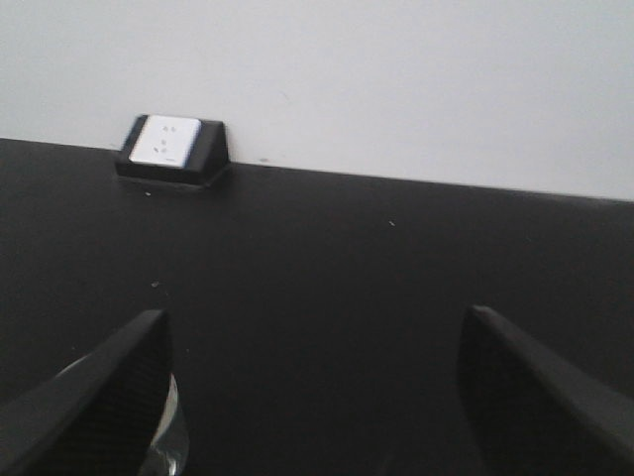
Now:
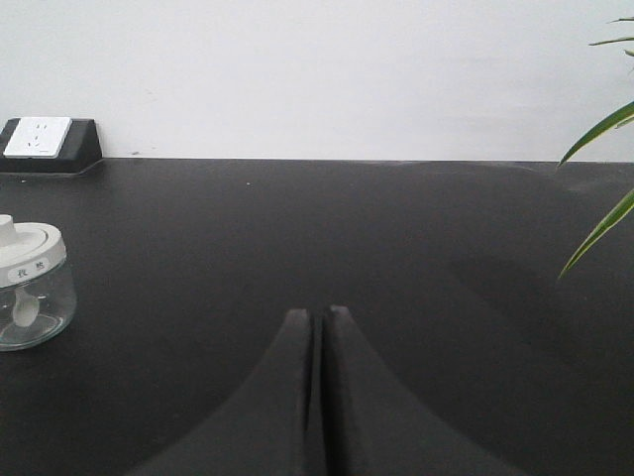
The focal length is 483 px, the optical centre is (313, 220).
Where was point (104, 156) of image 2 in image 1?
[231, 160]
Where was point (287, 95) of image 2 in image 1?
[450, 106]
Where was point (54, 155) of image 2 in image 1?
[181, 165]
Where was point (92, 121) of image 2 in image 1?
[221, 124]
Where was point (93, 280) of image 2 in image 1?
[211, 385]
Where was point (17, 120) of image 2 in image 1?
[144, 118]
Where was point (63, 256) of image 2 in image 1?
[176, 414]
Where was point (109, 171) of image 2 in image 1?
[238, 183]
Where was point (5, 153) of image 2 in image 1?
[131, 157]
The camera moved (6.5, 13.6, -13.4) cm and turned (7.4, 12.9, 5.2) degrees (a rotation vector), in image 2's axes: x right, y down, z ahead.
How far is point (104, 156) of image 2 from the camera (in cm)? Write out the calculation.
Same point in image 1: (231, 160)
Lens distortion: small
With the camera's turn undone = (231, 160) rotated by (-7.4, -12.9, -5.2) degrees = (111, 234)
Shift in y = 234 − 156 = 78 px
Pixels from centre = 234 − 220 = 14 px
Depth = (focal length × move down − pixels from centre × move ahead) ÷ shift = (483 × 13.6 − 14 × (-13.4)) ÷ 78 = (6568.8 − (-187.6)) ÷ 78 = 6756.4 ÷ 78 = 86.6 cm
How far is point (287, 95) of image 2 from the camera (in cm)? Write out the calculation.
Same point in image 1: (450, 106)
Lens distortion: small
With the camera's turn undone = (450, 106) rotated by (-7.4, -12.9, -5.2) degrees = (329, 167)
Shift in y = 167 − 95 = 72 px
Pixels from centre = 167 − 220 = -53 px
Depth = (focal length × move down − pixels from centre × move ahead) ÷ shift = (483 × 13.6 − (-53) × (-13.4)) ÷ 72 = (6568.8 − 710.2) ÷ 72 = 5858.6 ÷ 72 = 81.4 cm
